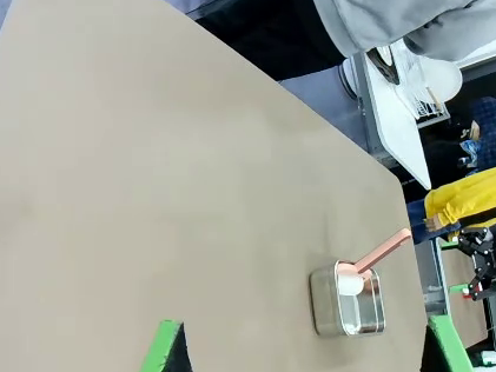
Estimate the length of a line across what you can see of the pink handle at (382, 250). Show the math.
Real size ~ 11.5 cm
Edge pixels: (355, 270), (410, 231)
Apparent size = sqrt((410 - 355)**2 + (270 - 231)**2) = 67 px
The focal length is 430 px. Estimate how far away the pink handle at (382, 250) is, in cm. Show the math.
Depth = focal length * real size / apparent size = 430 * 11.5 / 67 = 73.8 cm
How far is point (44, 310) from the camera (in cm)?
30.5
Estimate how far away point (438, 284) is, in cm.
205.6
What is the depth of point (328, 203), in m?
0.830
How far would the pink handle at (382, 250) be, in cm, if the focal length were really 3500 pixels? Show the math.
Depth = focal length * real size / apparent size = 3500 * 11.5 / 67 = 600.7 cm
